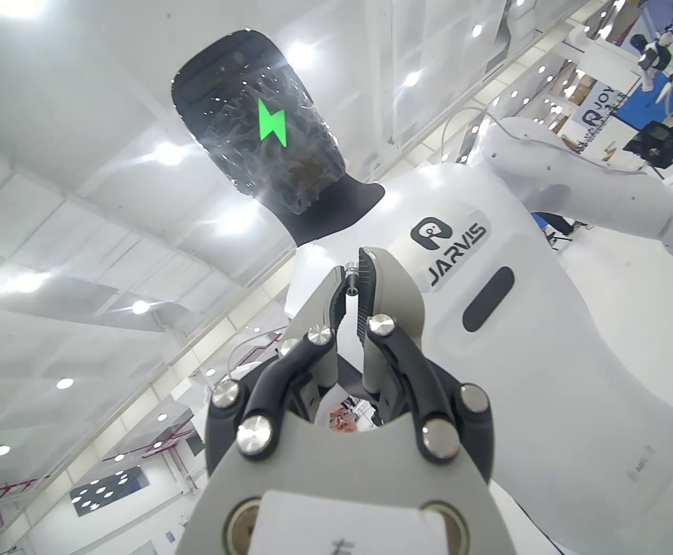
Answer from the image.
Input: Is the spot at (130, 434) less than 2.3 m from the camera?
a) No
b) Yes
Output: a
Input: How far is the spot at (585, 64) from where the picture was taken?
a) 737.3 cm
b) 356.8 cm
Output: b
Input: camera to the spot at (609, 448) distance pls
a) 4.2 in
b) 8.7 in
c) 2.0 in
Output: b
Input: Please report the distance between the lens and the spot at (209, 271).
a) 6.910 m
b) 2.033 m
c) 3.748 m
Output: c
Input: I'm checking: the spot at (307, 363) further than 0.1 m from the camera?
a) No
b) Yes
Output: a
